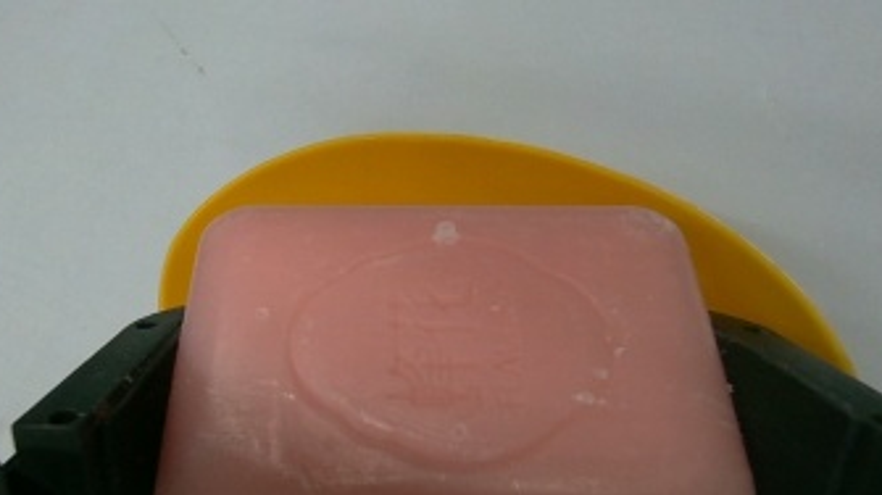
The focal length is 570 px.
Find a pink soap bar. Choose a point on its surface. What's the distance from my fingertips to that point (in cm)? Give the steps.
Where the fingertips would meet: pixel (436, 359), depth ≈ 11.2 cm
Pink soap bar: pixel (451, 409), depth ≈ 7.3 cm
Ahead = object depth - fingertip depth = 7.3 - 11.2 = -3.9 cm
Right of the fingertips ≈ -0.1 cm
Down from the fingertips ≈ 0.3 cm
Distance = sqrt(ahead^2 + right^2 + down^2) = sqrt((-3.9)^2 + (-0.1)^2 + 0.3^2) = 3.9 cm
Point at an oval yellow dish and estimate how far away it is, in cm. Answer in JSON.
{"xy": [383, 167], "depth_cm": 11.9}
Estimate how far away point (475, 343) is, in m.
0.077
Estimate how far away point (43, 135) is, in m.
0.232
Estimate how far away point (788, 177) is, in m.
0.143
